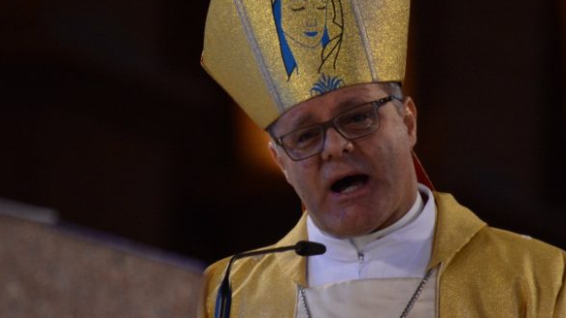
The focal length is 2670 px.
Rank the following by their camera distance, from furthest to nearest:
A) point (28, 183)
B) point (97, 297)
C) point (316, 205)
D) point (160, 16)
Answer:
1. point (160, 16)
2. point (28, 183)
3. point (97, 297)
4. point (316, 205)

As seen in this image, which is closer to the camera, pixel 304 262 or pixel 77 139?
pixel 304 262

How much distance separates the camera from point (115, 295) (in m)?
8.00

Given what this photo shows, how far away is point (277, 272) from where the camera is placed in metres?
5.06

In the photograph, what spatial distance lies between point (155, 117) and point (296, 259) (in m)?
7.48

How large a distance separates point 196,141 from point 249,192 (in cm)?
63

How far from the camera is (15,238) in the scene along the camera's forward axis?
7.83 metres

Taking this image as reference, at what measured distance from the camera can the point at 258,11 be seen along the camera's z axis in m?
5.09

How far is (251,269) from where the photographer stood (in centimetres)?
514

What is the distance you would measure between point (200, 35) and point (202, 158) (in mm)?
685

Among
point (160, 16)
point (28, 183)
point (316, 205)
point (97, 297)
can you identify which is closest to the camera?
point (316, 205)

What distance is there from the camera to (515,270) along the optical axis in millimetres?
4627

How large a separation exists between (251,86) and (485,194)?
883 cm

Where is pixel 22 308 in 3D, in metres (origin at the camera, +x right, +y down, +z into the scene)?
(-0.75, 0.43, 7.71)

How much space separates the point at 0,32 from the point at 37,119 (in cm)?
49

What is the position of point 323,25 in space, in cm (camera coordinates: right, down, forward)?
(8, -25, 508)

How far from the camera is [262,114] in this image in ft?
16.4

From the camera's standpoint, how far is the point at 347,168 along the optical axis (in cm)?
461

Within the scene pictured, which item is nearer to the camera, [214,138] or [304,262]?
[304,262]

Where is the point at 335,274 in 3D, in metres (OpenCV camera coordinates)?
(0.10, 0.22, 5.00)

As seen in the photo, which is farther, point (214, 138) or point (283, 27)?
point (214, 138)

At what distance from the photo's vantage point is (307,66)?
16.2ft

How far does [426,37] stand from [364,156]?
9.69 m
